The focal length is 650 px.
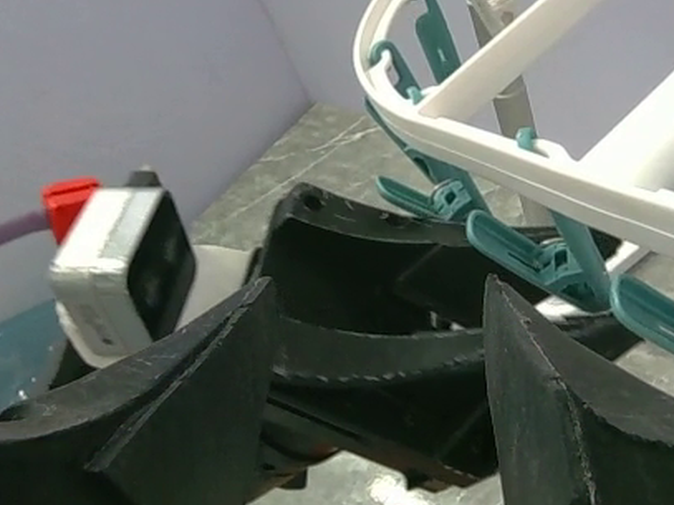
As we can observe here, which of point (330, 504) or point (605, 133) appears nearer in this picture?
point (330, 504)

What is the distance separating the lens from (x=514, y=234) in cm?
20.6

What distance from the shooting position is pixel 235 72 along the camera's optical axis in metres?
0.94

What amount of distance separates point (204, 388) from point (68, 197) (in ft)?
0.47

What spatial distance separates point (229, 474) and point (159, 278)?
0.351 feet

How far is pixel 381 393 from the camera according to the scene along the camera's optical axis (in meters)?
0.21

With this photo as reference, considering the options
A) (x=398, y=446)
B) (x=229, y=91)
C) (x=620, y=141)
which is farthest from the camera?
(x=229, y=91)

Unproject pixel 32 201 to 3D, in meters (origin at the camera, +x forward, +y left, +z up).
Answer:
(0.814, 0.364, 0.063)

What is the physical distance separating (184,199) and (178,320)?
29.37 inches

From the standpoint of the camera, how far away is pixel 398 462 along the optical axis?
227mm

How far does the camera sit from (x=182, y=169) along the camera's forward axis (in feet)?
3.05

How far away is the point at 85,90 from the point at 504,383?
808 millimetres

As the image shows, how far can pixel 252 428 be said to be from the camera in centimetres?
12.9

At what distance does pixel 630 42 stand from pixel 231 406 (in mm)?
557

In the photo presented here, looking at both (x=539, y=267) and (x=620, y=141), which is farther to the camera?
(x=539, y=267)

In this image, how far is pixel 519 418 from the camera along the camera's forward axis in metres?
0.10

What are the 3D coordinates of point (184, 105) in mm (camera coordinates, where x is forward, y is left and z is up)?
(903, 207, 203)

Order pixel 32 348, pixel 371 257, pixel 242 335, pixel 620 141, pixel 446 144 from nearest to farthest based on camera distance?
pixel 242 335 < pixel 620 141 < pixel 446 144 < pixel 371 257 < pixel 32 348

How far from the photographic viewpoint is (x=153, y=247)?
206 mm

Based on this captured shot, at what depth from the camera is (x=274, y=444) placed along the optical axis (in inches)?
9.74

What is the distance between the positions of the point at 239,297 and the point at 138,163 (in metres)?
0.80

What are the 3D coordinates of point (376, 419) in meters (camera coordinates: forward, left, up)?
(0.212, -0.013, -0.054)

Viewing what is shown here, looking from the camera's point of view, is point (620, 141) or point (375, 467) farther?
point (375, 467)
